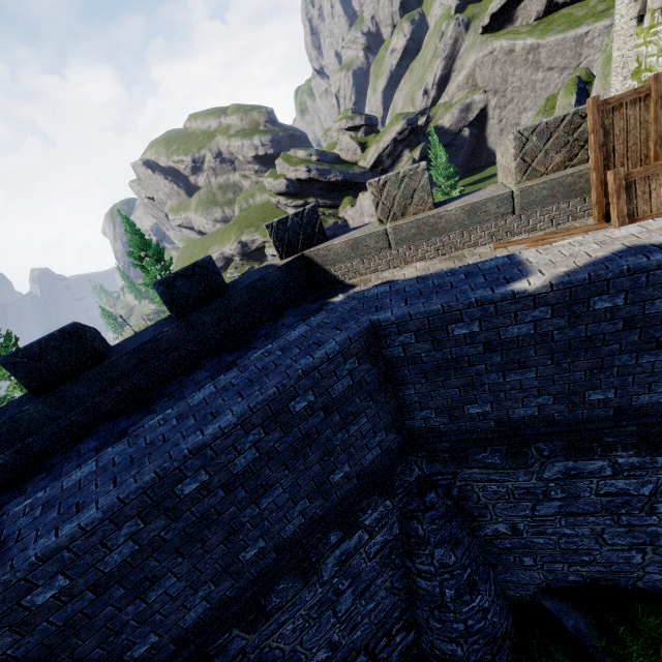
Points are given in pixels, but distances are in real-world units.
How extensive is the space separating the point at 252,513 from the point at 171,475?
50.9 inches

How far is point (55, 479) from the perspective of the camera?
568 cm

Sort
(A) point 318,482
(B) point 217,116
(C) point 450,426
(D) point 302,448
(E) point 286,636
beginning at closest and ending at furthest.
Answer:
(D) point 302,448
(A) point 318,482
(C) point 450,426
(E) point 286,636
(B) point 217,116

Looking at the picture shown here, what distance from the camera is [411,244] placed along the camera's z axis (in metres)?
7.86

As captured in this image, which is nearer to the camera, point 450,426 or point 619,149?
point 450,426

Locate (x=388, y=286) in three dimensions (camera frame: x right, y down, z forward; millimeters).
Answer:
(891, -698, 5137)

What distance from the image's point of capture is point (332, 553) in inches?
241

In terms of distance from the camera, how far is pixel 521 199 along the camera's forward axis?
695 cm

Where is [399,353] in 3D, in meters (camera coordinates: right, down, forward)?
(0.98, 0.32, 4.74)

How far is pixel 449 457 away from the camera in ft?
21.4

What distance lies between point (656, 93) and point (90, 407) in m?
11.8

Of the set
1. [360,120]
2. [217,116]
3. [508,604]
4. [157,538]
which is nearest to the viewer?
[157,538]

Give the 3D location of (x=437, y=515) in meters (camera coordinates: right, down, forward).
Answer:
(2.23, 3.88, 6.95)

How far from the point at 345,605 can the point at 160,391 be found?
5863mm

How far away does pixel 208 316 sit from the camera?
745cm

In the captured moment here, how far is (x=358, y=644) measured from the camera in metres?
7.45

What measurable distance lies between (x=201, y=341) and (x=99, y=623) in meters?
4.93

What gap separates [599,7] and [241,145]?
2486 inches

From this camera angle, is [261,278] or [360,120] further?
[360,120]

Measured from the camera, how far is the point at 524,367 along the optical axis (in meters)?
4.54

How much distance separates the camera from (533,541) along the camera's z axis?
765cm

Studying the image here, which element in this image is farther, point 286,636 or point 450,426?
point 286,636

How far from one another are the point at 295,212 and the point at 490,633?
36.2ft
